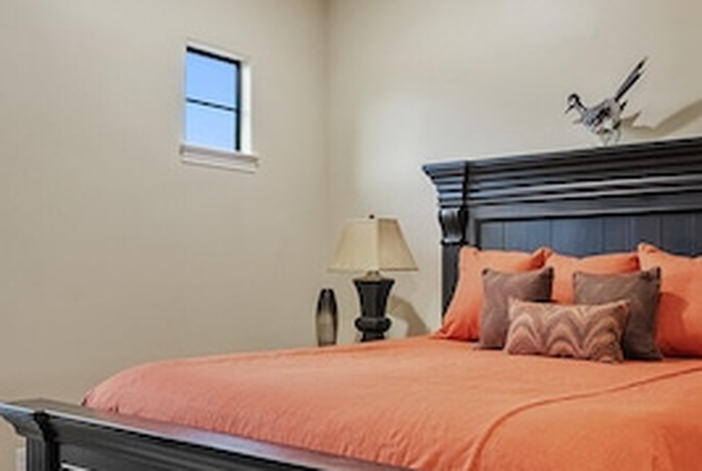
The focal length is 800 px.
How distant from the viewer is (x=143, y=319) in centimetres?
404

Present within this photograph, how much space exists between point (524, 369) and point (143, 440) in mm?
1100

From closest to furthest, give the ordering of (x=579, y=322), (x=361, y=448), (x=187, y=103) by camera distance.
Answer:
(x=361, y=448), (x=579, y=322), (x=187, y=103)

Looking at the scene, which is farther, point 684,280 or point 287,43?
point 287,43

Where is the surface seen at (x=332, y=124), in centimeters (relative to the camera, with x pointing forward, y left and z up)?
(501, 8, 66)

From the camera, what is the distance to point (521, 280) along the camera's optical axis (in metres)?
3.18

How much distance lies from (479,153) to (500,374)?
2140 millimetres

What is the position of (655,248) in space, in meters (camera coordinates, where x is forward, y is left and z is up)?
(3.33, -1.33, -0.06)

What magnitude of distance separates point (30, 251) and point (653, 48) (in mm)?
2894

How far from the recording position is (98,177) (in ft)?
12.9

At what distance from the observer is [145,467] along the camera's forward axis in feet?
7.02

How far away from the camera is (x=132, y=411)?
235 cm

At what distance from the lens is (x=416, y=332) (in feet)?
14.7

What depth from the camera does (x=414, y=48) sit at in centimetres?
458

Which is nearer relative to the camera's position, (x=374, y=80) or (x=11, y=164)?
(x=11, y=164)

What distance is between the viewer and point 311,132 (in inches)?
195

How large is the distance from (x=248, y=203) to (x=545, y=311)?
2185mm

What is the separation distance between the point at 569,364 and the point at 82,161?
246cm

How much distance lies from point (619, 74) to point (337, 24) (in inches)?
76.8

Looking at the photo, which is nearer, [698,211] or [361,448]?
[361,448]

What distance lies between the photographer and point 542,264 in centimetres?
347

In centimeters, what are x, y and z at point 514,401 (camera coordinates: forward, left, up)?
(176, -38, -38)

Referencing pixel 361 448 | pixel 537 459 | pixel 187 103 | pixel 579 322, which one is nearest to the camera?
pixel 537 459
